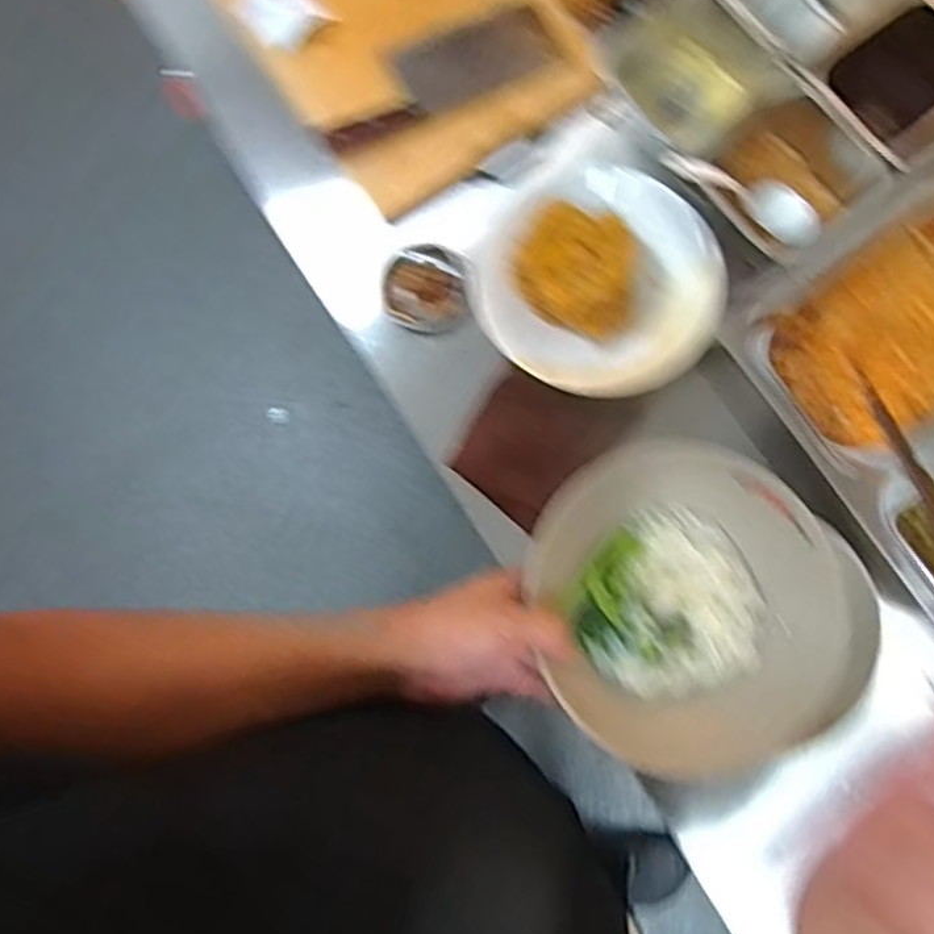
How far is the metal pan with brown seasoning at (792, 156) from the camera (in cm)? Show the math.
Opposite edges: (734, 230), (855, 121)
True size ≈ 15.4 cm
Apparent size = √((855 − 734)² + (230 − 121)²) = 163 px
Focal length ≈ 790 px
Distance = focal length × true size ÷ apparent size = 790 × 15.4 ÷ 163 = 74.6 cm
